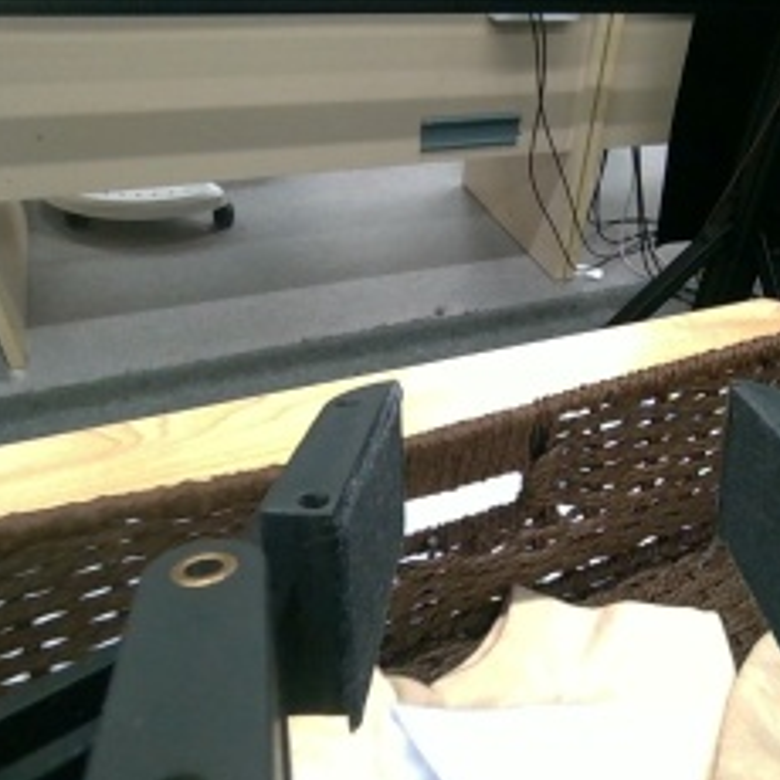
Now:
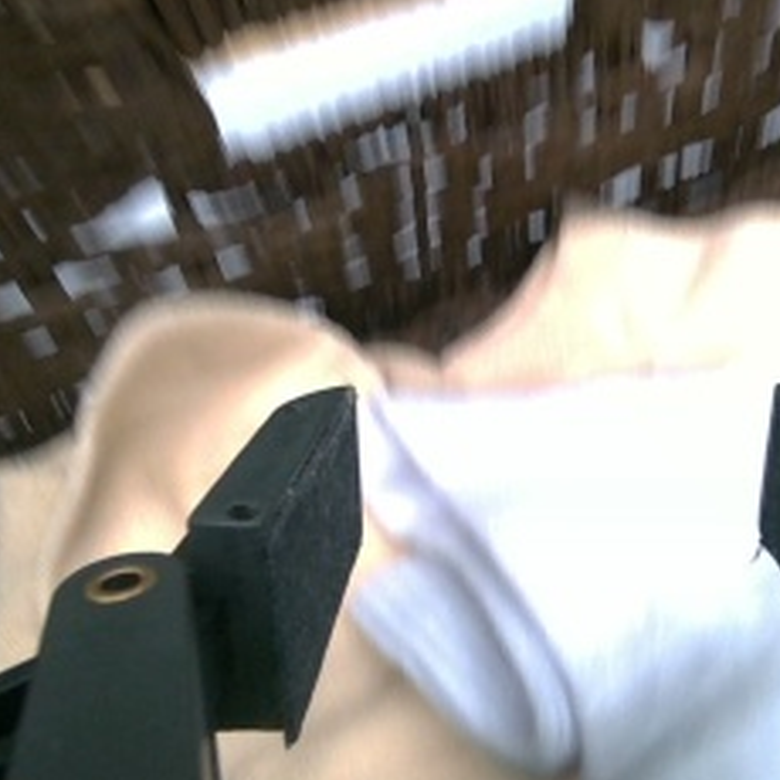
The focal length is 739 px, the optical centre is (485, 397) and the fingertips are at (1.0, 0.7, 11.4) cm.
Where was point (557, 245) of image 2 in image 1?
[508, 610]
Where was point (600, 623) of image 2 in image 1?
out of view
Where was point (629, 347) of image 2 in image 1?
[548, 685]
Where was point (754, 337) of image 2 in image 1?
[625, 684]
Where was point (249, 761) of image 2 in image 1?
out of view
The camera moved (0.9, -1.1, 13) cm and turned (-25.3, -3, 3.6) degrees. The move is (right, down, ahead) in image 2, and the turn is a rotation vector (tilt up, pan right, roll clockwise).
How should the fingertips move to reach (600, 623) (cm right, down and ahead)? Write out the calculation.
In image 1: out of view, so can't triangulate
Depth ≈ 11.6 cm
Right of the camera = (x − centre x) × depth / focal length = (600 − 485) × 11.6 / 739 = 1.8 cm
Down from the camera = (y − centre y) × depth / focal length = (623 − 397) × 11.6 / 739 = 3.5 cm
From the fingertips = (right, down, depth) − fingertips = (1.8, 3.5, 11.6) − (1.0, 0.7, 11.4) = (0.8, 2.8, 0.2) cm
If I closed now, would that point be between the fingertips? no
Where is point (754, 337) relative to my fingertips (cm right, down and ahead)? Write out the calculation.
In image 1: (625, 684)
Lens distortion: small
With the camera's turn undone = (625, 684) rotated by (25.3, 3, -3.6) degrees = (663, 336)
Shift in x = 663 − 754 = -91 px
Pixels from centre = 663 − 485 = 178 px
Depth = (focal length × move right − pixels from centre × move ahead) / shift = (739 × 0.9 − 178 × 13) / (-91) = (665.1 − 2314) / (-91) = -1648.9 / (-91) = 18.1 cm
Right of the camera = (x − centre x) × depth / focal length = (754 − 485) × 18.1 / 739 = 6.6 cm
Down from the camera = (y − centre y) × depth / focal length = (337 − 397) × 18.1 / 739 = -1.5 cm
From the fingertips = (right, down, depth) − fingertips = (6.6, -1.5, 18.1) − (1.0, 0.7, 11.4) = (5.6, -2.2, 6.7) cm
If I closed now, would that point be between the fingertips? no
